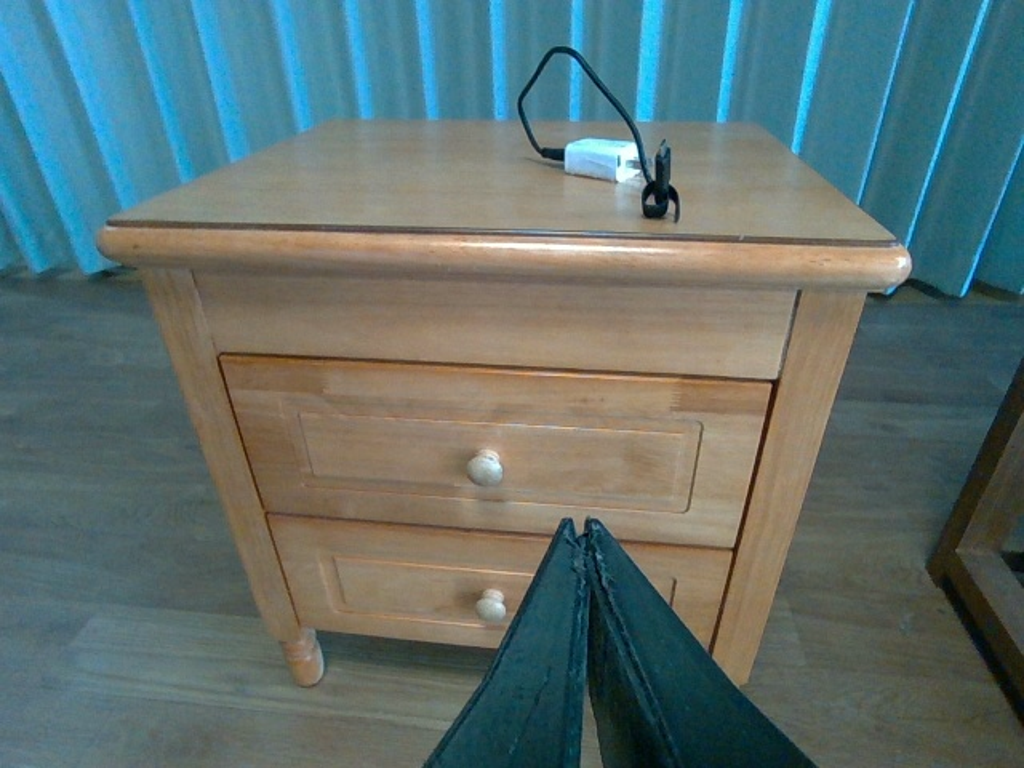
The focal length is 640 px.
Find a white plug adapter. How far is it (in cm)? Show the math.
Position in the image: (599, 159)
Edge pixels: (565, 156), (639, 162)
Span in the image = √((639 − 565)² + (162 − 156)²) = 74 px
Physical span ≈ 5.5 cm
Depth = focal length × physical span / span in the image = 640 × 5.5 / 74 = 47.6 cm
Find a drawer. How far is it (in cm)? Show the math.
Position in the image: (354, 440)
Edge pixels: (242, 436), (752, 465)
Span in the image = √((752 − 242)² + (465 − 436)²) = 511 px
Physical span ≈ 36.7 cm
Depth = focal length × physical span / span in the image = 640 × 36.7 / 511 = 46.0 cm
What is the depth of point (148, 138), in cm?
138.9
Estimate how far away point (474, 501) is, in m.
0.480
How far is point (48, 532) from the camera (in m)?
0.854
